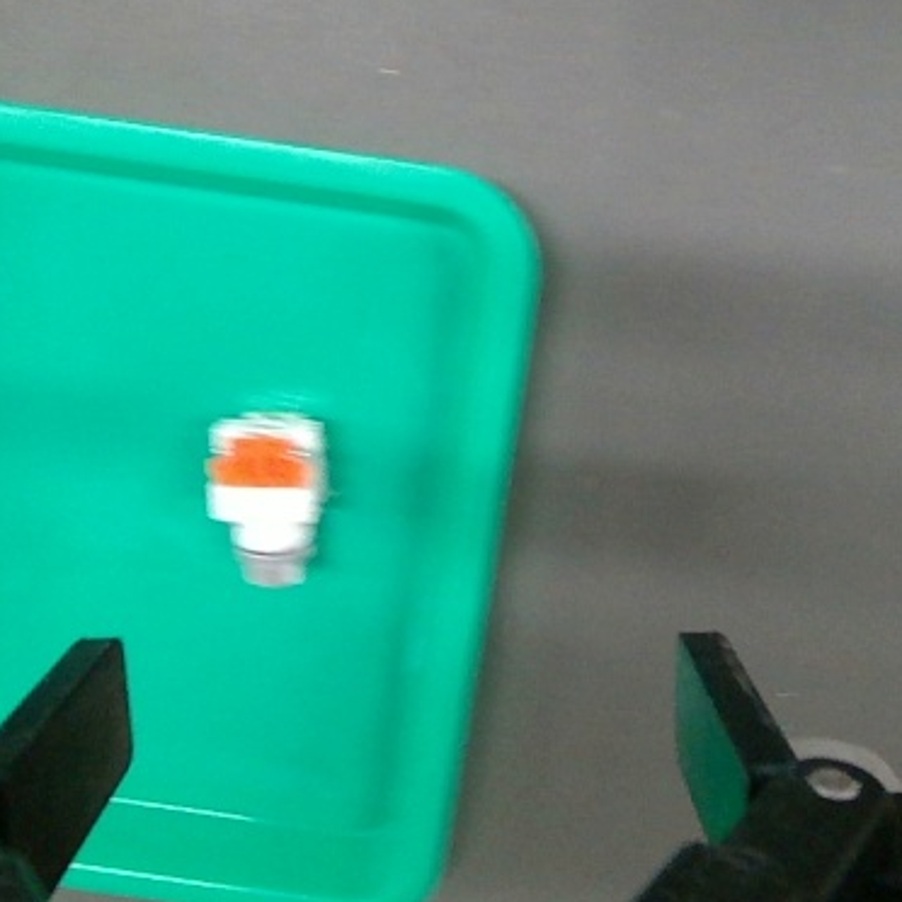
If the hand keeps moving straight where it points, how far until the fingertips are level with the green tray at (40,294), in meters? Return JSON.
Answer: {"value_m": 0.205}
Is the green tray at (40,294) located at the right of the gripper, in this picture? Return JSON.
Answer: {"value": false}
